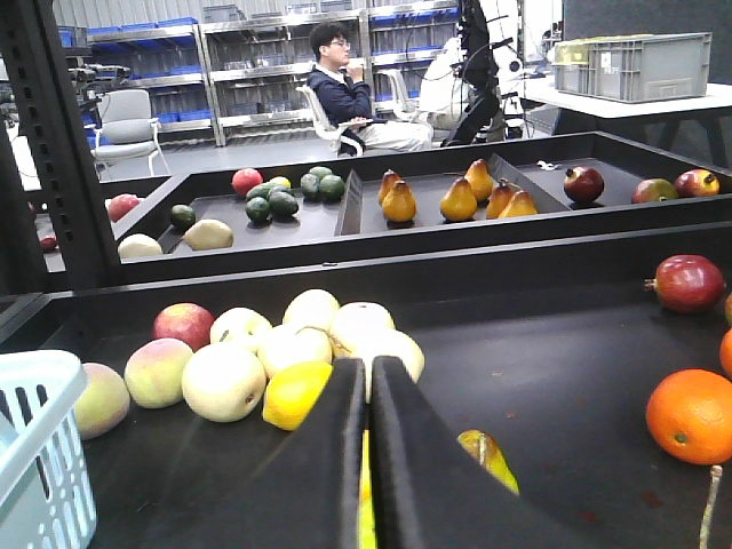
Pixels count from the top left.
> in the photo, does the lemon have to go down or up to get to the apple?
Up.
> Based on the photo, is the apple narrow enough to grip with fingers that open to 0.1 meters? Write 1 for yes and 0 for no.
1
> In the image, is the basket at (47, 502) down or up with respect to the lemon?
Down.
> Should the basket at (47, 502) be slid right or left to be centred horizontally, assuming the camera doesn't move?
Right.
> Is the lemon positioned on the right or on the left of the apple, as seen in the image?
Left.
> The apple is fixed. To meet it, should the basket at (47, 502) go farther from the camera or closer to the camera? Reply with one of those two words.
Farther.
> The apple is where the lemon needs to go. Does it have to move closer to the camera or farther from the camera?
Farther.
